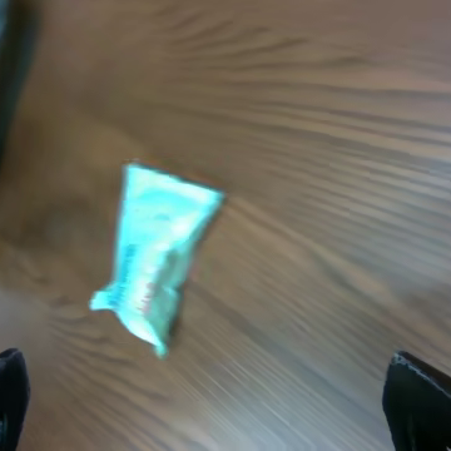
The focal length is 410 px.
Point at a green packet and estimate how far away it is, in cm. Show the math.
Pixel: (168, 207)
Edge pixels: (125, 327), (175, 177)
Size in pixels = √((175 − 125)² + (327 − 177)²) = 158 px
True size ≈ 12.2 cm
Distance = focal length × true size / size in pixels = 410 × 12.2 / 158 = 31.7 cm
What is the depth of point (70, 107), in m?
0.404
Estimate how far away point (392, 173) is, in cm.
24.5
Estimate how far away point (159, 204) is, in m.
0.313
